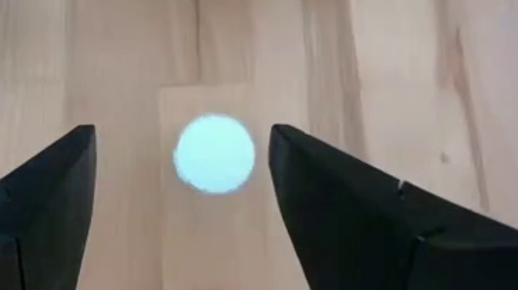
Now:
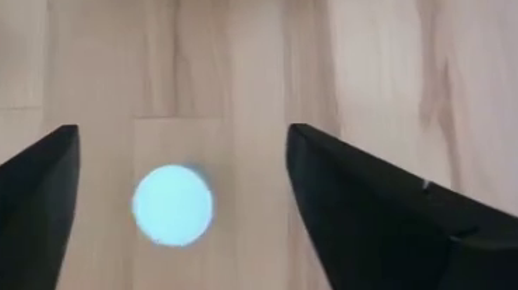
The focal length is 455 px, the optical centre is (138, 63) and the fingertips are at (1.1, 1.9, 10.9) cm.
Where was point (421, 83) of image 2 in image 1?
[436, 49]
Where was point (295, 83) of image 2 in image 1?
[316, 50]
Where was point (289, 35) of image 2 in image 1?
[308, 8]
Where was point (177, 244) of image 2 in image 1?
[217, 191]
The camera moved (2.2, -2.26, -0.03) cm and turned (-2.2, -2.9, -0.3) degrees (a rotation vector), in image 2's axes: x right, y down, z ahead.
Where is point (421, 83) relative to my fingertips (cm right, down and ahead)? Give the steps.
Match in image 1: (436, 49)
Lens distortion: small
Corrected for the turn = (436, 49) rotated by (2.2, 2.9, 0.3) degrees = (471, 32)
Parallax in y = 32 - 83 = -51 px
Pixels from centre = 32 - 63 = -31 px
Depth = (focal length * move down - pixels from centre * move ahead) / parallax = (455 * (-2.26) - (-31) * (-0.03)) / (-51) = (-1028.3 - 0.93) / (-51) = -1029.23 / (-51) = 20.2 cm
Right of the camera = (x - centre x) * depth / focal length = (421 - 138) * 20.2 / 455 = 12.6 cm
Down from the camera = (y - centre y) * depth / focal length = (83 - 63) * 20.2 / 455 = 0.9 cm
Offset = (right, down, depth) - fingertips = (12.6, 0.9, 20.2) - (1.1, 1.9, 10.9) = (11.5, -1.0, 9.3) cm
Between the fingers? no
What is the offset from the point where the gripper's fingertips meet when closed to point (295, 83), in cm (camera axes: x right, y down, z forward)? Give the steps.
Match in image 1: (316, 50)
Lens distortion: small
Corrected for the turn = (316, 50) rotated by (2.2, 2.9, 0.3) degrees = (344, 33)
Parallax in y = 33 - 83 = -50 px
Pixels from centre = 33 - 63 = -30 px
Depth = (focal length * move down - pixels from centre * move ahead) / parallax = (455 * (-2.26) - (-30) * (-0.03)) / (-50) = (-1028.3 - 0.9) / (-50) = -1029.2 / (-50) = 20.6 cm
Right of the camera = (x - centre x) * depth / focal length = (295 - 138) * 20.6 / 455 = 7.1 cm
Down from the camera = (y - centre y) * depth / focal length = (83 - 63) * 20.6 / 455 = 0.9 cm
Offset = (right, down, depth) - fingertips = (7.1, 0.9, 20.6) - (1.1, 1.9, 10.9) = (6.0, -1.0, 9.7) cm
Between the fingers? no
